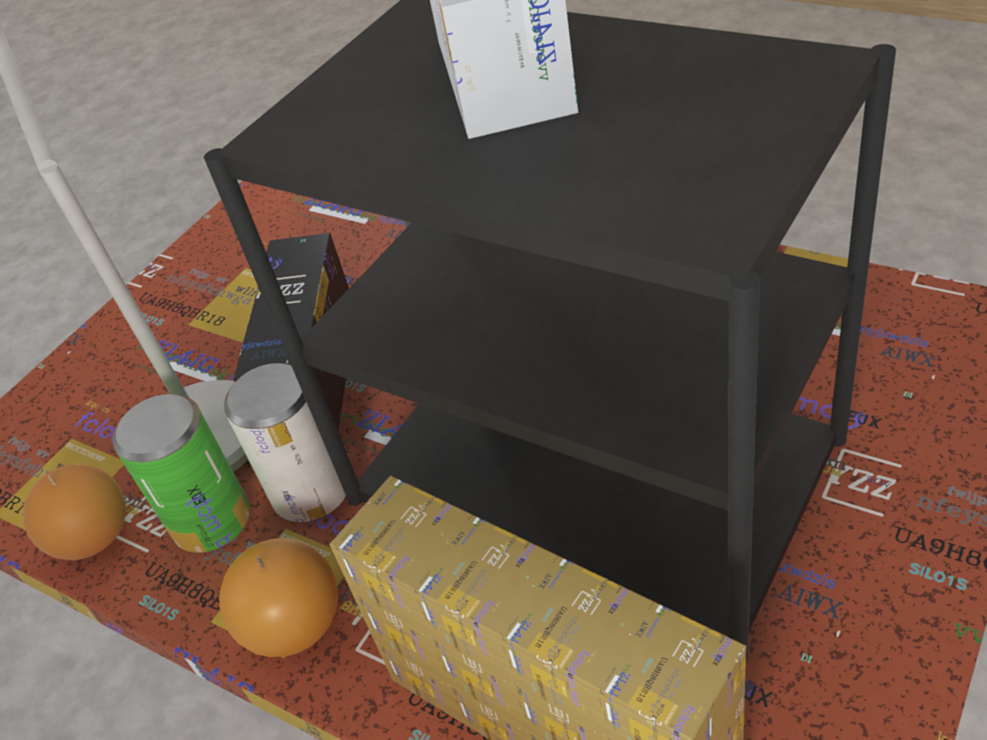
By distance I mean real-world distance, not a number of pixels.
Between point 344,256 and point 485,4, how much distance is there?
572mm

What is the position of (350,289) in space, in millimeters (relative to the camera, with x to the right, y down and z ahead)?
(-104, -58, 743)

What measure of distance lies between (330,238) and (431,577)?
0.45 metres

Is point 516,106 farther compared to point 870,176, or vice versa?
point 870,176

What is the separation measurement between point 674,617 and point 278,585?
0.29m

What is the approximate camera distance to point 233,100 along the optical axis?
3.16 metres

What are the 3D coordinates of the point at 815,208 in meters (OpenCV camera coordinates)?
(0.740, -0.371, 2.352)

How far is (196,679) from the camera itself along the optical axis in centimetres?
173.4

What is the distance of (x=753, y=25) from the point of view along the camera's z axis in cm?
298.4

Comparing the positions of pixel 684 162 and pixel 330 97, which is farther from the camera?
pixel 330 97

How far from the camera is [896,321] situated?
873mm

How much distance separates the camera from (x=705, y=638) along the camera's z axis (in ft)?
1.69

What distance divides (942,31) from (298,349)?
2.66 meters

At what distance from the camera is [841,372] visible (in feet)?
2.41

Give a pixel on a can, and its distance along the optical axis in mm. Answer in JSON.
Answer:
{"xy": [283, 443], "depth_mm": 751}

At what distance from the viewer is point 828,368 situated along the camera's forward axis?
0.85m

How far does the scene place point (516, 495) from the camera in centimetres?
78.7

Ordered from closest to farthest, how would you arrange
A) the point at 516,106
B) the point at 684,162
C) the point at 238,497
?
the point at 684,162 → the point at 516,106 → the point at 238,497
